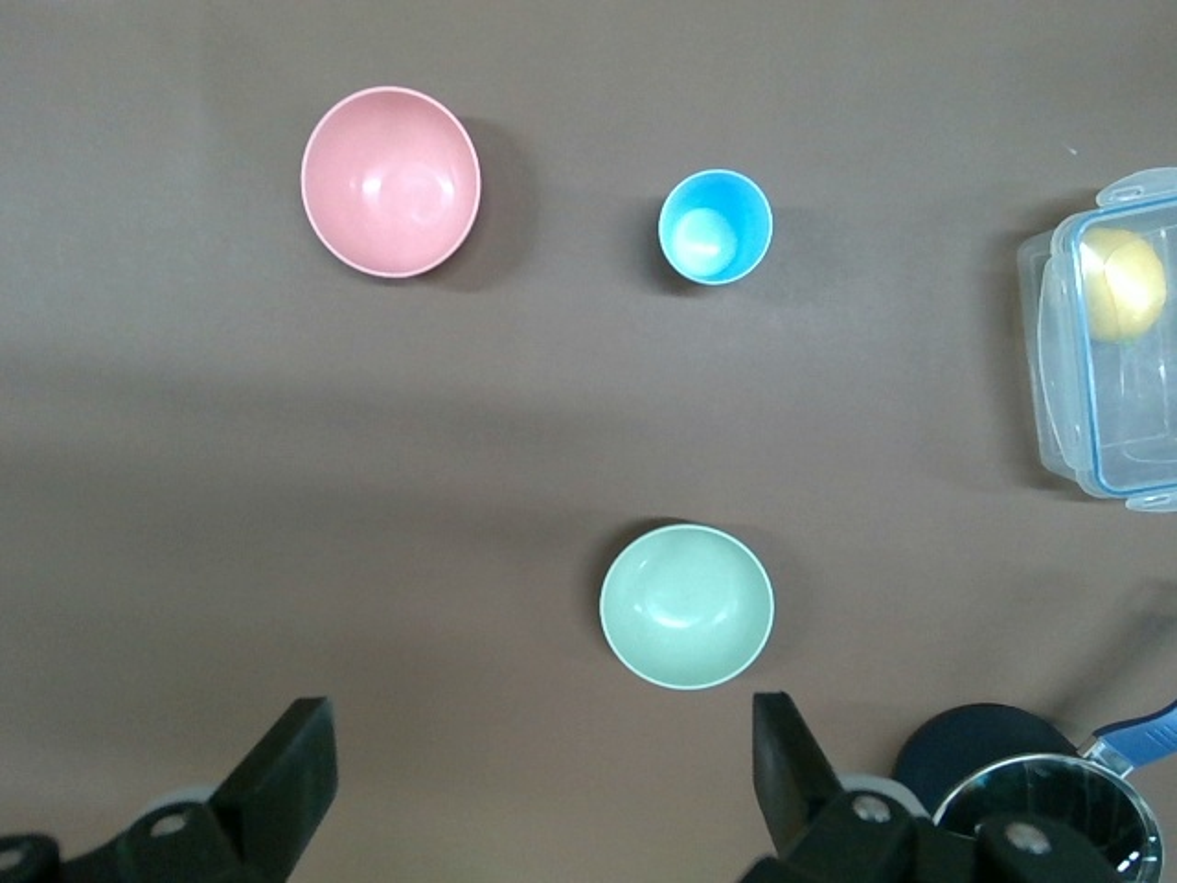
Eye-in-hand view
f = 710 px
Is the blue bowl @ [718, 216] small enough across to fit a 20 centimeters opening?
yes
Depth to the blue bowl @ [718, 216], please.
54.2 centimeters
